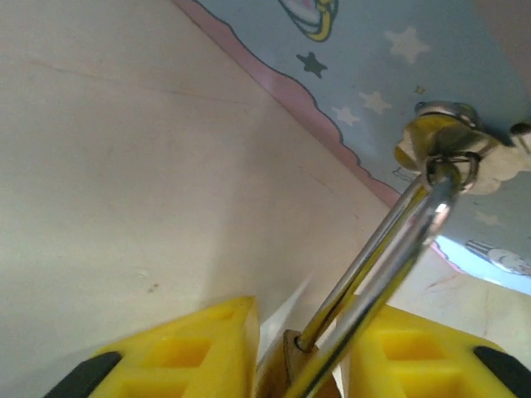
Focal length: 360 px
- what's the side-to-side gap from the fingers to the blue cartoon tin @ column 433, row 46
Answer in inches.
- Right 0.7 inches
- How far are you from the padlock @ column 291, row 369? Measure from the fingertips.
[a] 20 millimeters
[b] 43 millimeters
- a
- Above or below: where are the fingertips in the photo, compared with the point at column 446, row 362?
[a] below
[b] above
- b
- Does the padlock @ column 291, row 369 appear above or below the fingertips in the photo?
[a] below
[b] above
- a
